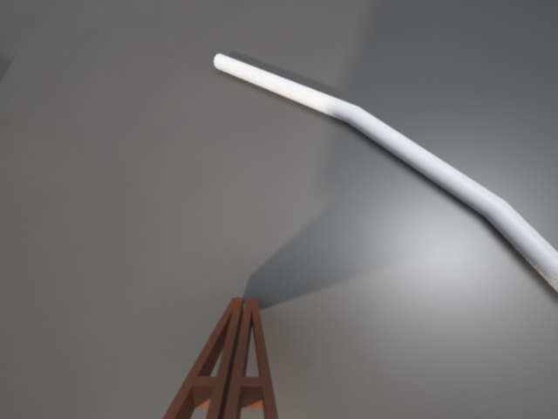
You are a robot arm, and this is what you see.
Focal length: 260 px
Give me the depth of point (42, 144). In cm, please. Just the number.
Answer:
13.7
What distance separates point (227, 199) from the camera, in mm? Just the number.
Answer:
98
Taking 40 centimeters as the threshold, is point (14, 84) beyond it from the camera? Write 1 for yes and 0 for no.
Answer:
0
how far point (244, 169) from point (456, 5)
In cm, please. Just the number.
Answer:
9.8
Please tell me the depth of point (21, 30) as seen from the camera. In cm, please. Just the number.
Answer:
17.8
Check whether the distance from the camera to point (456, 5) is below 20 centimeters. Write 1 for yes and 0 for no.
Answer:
1
